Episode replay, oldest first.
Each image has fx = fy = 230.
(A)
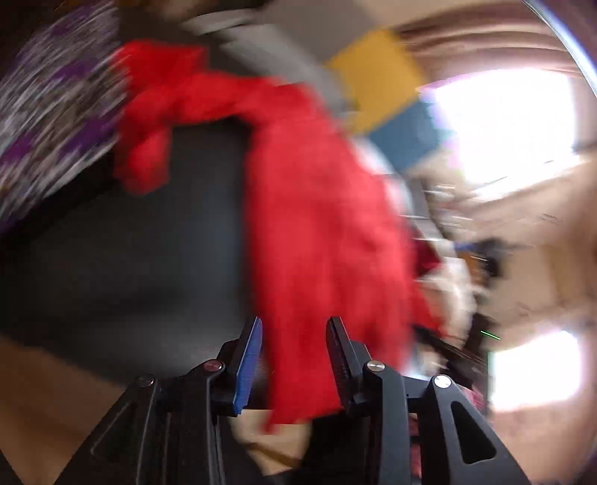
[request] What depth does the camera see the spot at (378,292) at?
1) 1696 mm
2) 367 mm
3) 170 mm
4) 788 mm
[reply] 2)
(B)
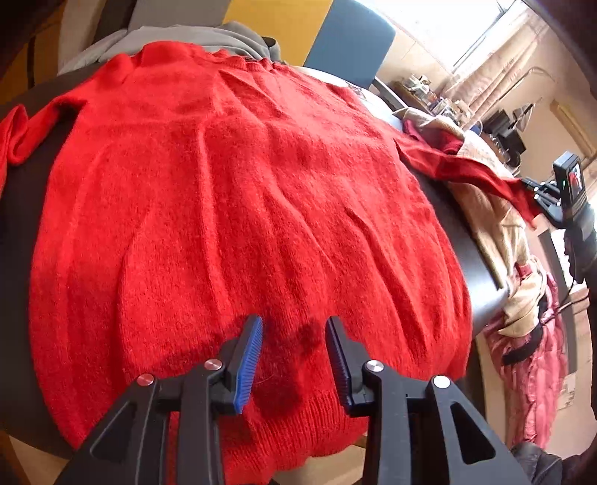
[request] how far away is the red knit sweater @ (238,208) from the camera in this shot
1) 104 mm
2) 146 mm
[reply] 2)
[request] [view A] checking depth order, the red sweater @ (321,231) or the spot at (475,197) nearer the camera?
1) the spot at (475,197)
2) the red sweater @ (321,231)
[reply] 2)
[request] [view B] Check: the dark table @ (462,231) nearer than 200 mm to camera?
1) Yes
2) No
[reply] 2)
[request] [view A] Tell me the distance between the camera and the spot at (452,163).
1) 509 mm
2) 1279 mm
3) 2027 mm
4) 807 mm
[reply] 2)
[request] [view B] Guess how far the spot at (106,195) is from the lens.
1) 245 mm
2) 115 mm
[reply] 2)
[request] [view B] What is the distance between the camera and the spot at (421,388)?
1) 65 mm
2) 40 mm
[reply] 1)
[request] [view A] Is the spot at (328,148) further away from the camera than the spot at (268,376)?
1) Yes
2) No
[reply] 1)
